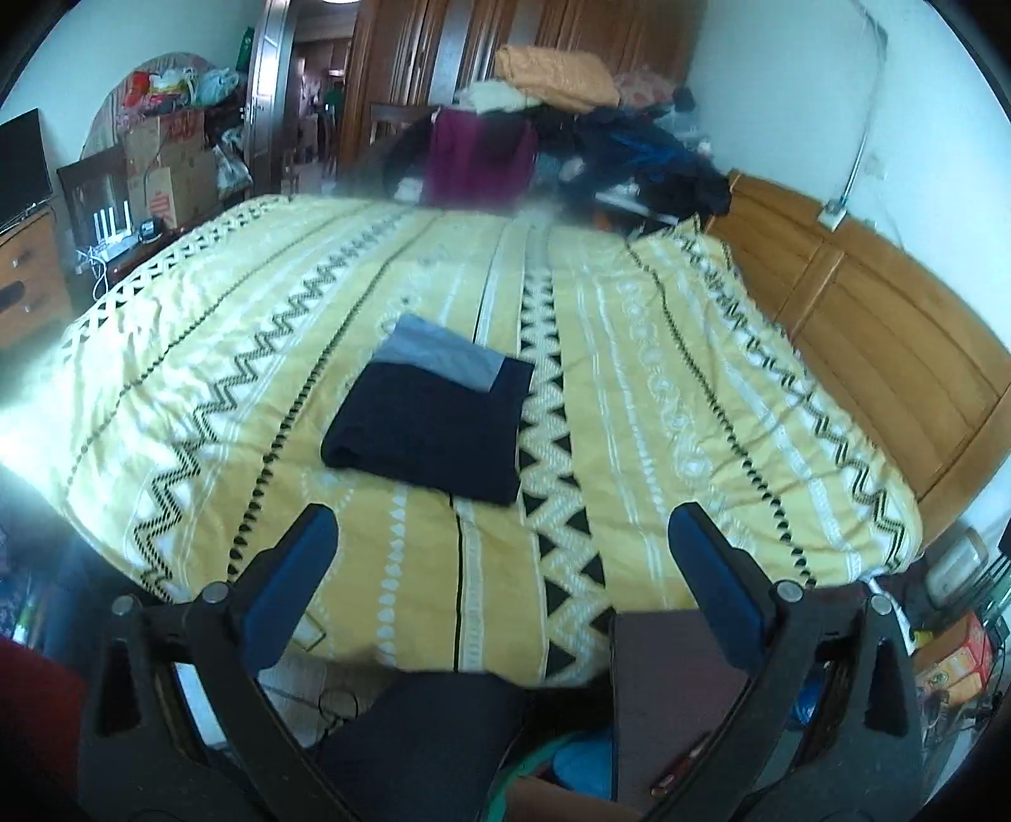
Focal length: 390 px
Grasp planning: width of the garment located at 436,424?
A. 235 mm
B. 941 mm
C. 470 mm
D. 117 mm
A
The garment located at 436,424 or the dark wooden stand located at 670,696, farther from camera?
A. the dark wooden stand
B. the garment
B
